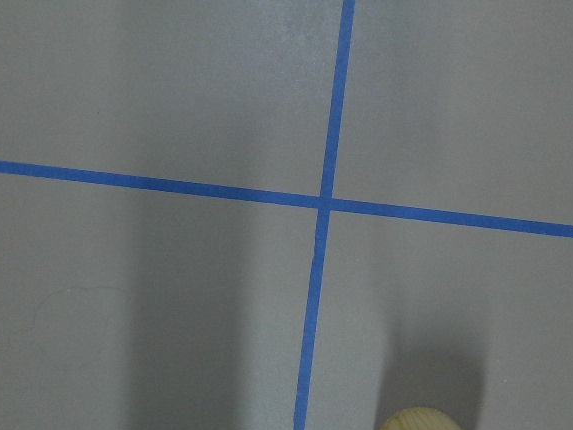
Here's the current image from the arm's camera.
- Looking at this photo, what's the depth of the spot at (297, 374)?
- The depth is 0.377 m.
- the depth at the spot at (178, 300)?
- 0.381 m.
- Calculate the distance from the spot at (4, 341) to the spot at (282, 131).
- Looks like 0.289 m.
- Range to the spot at (6, 229)?
- Estimated at 0.386 m.
